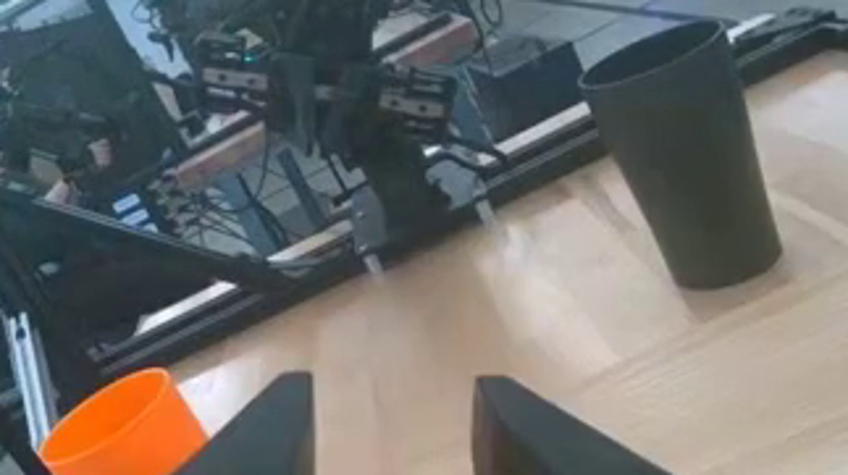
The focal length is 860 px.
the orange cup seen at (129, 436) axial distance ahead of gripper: 30.2 centimetres.
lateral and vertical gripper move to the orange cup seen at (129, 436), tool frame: 11.4 centimetres left, 18.3 centimetres down.
